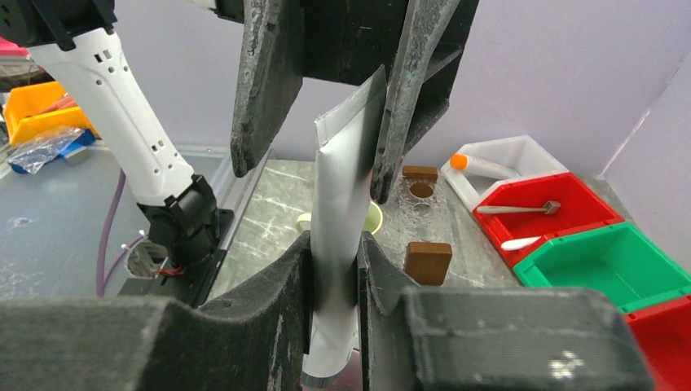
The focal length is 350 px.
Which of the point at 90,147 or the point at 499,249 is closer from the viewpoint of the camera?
the point at 499,249

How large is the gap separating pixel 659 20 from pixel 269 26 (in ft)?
2.320

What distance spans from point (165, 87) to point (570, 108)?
2.540 ft

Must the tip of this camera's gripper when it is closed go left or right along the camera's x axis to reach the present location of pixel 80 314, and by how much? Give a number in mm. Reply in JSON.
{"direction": "left", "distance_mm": 20}

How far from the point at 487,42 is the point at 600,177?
396 mm

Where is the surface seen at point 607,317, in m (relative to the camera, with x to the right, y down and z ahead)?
(0.024, 0.012, 0.033)

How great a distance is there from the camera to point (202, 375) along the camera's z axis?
0.038 meters

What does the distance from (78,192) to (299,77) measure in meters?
0.709

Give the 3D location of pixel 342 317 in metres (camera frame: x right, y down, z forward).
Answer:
(-0.003, 0.040, 0.113)

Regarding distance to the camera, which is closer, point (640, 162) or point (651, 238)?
point (651, 238)

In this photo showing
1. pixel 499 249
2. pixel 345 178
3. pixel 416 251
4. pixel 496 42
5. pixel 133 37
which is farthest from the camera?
pixel 133 37

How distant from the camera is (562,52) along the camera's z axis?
58.7 cm

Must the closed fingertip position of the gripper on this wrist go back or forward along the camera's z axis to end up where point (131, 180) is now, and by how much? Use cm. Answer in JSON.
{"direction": "forward", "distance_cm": 27.5}

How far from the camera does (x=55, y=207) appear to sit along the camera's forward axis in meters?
0.630

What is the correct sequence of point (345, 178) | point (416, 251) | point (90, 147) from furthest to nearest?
point (90, 147) > point (416, 251) > point (345, 178)

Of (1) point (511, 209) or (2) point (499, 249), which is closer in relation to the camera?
(2) point (499, 249)

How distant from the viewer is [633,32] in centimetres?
55.9

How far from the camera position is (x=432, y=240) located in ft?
1.939

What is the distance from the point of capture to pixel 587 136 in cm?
69.0

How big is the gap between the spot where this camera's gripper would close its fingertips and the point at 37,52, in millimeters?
363

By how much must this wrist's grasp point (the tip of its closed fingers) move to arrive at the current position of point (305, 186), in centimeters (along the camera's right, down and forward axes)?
(-8.4, -3.4, 54.2)

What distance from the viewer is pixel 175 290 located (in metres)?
0.500

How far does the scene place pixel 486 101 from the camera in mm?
653

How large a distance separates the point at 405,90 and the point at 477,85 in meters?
0.604

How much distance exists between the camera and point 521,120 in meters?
0.676

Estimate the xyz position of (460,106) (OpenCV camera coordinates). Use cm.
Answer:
(20.4, -16.5, 66.3)

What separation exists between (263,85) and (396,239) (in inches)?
20.06
